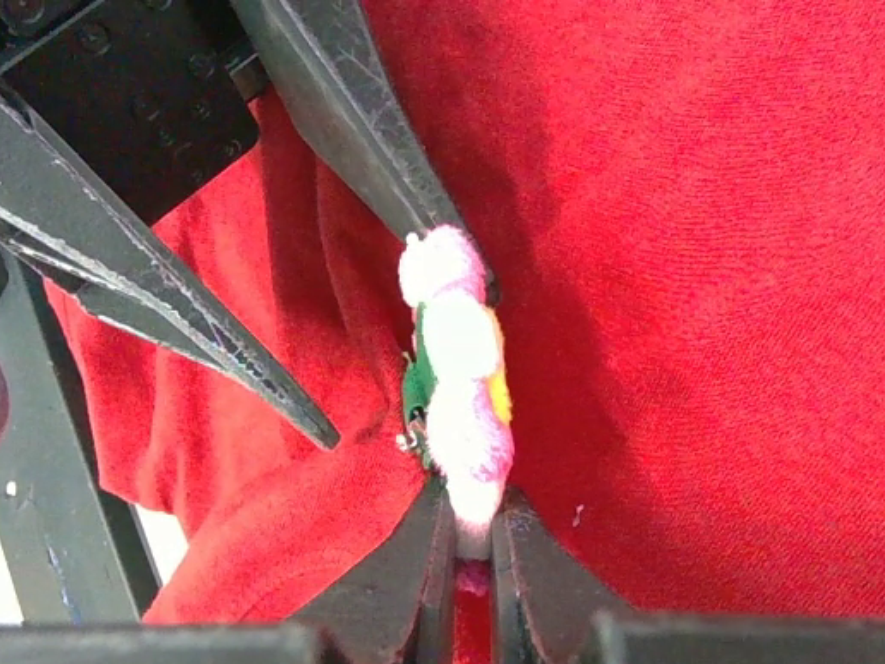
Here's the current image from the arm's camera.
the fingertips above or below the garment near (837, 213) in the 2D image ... below
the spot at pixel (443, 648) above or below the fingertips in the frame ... below
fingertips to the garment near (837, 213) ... 8 centimetres
